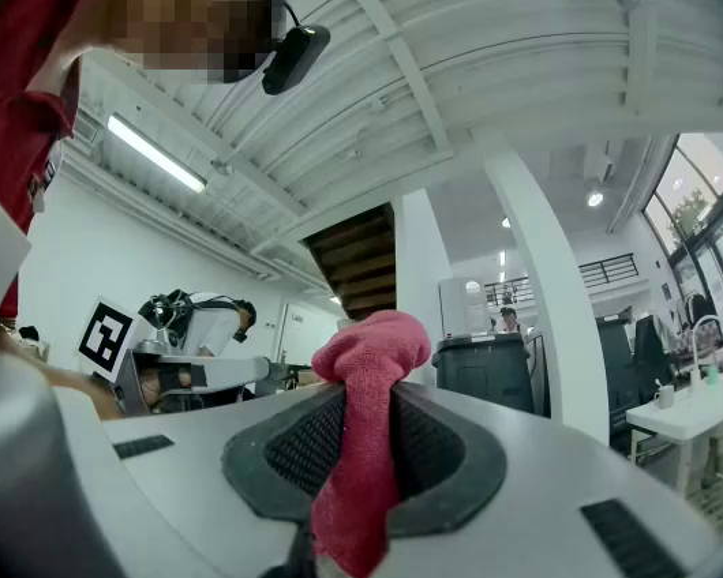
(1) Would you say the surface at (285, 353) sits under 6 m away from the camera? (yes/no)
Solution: Yes.
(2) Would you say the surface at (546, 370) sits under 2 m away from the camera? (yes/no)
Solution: Yes.
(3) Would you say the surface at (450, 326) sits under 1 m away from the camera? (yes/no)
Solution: No.
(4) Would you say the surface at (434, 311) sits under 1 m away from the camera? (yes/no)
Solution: No.
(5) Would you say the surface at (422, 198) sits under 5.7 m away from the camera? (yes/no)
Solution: Yes.
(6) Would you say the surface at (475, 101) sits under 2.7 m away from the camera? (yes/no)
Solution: Yes.
